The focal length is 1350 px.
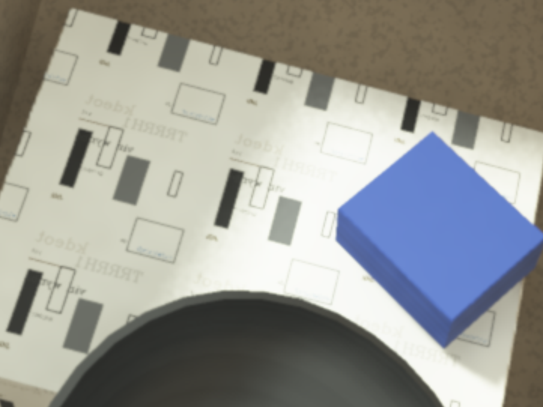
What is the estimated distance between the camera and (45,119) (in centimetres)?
50.4

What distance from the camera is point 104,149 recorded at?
501mm

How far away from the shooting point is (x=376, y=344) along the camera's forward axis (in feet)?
1.475

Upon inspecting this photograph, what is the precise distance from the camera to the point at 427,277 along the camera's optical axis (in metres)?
0.457

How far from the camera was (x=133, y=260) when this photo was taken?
0.484 m

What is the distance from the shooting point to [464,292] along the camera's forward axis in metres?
0.455

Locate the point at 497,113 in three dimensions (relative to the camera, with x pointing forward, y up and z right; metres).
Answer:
(0.575, 0.039, 0.097)

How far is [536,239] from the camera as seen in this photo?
0.463 metres

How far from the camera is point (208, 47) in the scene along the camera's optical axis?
20.59 inches

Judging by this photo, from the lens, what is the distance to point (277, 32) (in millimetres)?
577
